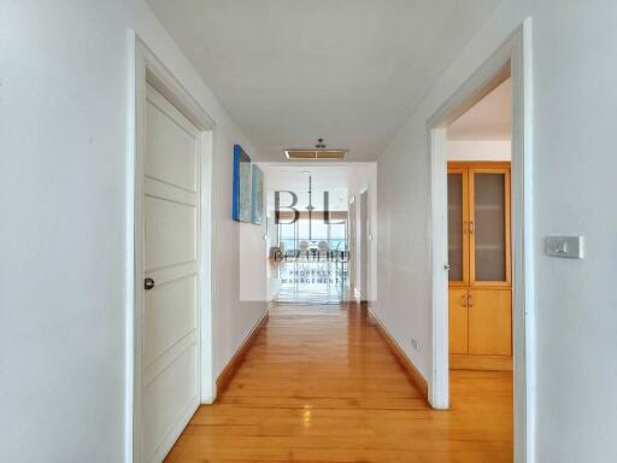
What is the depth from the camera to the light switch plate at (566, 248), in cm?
110.6
